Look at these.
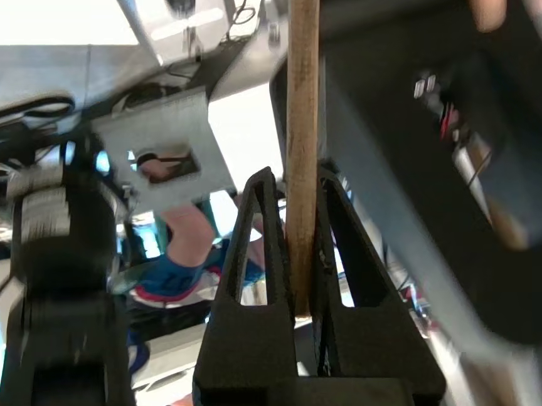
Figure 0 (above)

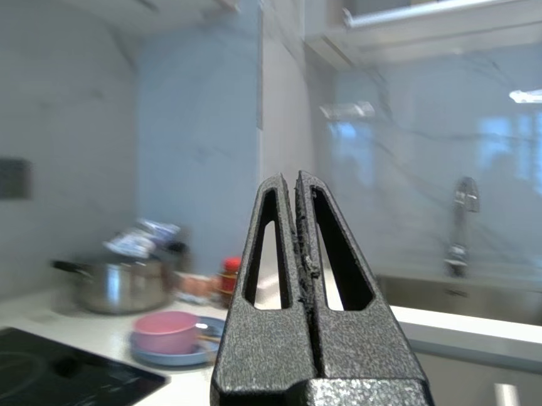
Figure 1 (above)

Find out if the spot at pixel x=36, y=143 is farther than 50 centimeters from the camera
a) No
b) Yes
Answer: b
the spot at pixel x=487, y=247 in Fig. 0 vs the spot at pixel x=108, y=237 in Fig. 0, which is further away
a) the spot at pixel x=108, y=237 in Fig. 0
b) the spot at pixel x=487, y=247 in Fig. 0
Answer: a
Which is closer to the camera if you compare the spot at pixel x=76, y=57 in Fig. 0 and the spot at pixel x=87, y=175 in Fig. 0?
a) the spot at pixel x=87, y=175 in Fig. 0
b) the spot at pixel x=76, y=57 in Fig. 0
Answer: a
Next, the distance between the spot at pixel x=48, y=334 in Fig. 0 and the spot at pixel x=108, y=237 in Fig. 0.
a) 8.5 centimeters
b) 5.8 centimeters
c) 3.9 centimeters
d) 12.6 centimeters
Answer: a
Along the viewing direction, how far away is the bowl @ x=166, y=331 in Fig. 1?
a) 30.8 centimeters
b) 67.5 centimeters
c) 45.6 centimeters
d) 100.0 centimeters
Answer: b
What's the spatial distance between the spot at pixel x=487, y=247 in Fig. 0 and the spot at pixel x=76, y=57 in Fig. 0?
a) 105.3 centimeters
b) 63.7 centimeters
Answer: a
